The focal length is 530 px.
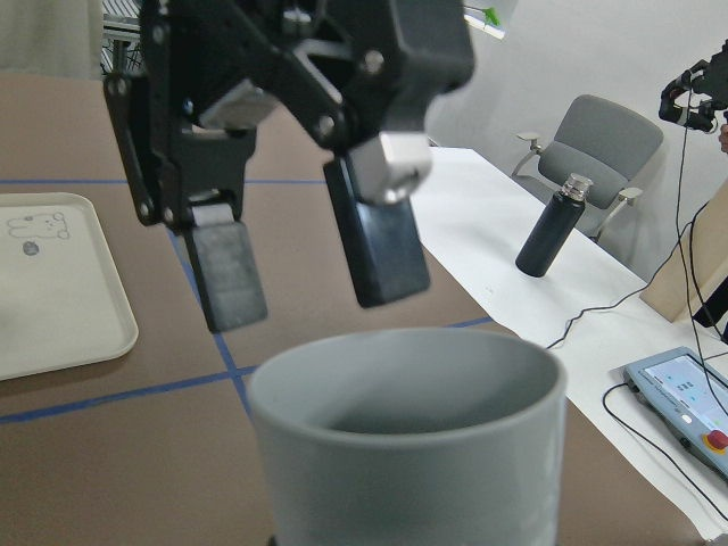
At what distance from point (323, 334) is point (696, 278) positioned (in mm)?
878

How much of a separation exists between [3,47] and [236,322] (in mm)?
1594

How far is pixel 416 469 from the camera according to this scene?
11.9 cm

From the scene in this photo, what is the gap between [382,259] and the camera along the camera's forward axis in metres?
0.206

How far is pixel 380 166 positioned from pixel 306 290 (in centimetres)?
53.0

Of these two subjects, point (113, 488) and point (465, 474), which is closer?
point (465, 474)

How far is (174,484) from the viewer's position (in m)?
0.449

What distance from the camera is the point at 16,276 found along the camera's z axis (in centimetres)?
58.1

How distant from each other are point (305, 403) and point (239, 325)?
0.359 ft

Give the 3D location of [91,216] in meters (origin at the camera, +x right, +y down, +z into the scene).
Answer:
(-0.360, -0.072, 0.692)

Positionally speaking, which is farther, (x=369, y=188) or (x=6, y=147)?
(x=6, y=147)

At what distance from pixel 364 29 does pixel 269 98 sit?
64 mm

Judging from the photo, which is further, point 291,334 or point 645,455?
point 645,455

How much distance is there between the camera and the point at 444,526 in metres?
0.124

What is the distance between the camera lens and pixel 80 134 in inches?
34.02

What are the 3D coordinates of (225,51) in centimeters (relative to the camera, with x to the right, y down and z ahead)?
(-5.6, -8.8, 21.1)

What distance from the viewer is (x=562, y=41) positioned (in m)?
2.640

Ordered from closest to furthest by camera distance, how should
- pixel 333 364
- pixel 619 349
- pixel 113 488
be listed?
pixel 333 364 < pixel 113 488 < pixel 619 349

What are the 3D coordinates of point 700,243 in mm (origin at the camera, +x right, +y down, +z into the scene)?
(696, -57, 1091)

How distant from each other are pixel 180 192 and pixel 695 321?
1262 millimetres

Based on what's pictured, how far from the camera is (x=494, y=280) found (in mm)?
1077

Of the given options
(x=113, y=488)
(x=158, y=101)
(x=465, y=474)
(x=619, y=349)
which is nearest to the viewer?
(x=465, y=474)

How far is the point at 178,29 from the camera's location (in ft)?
0.739
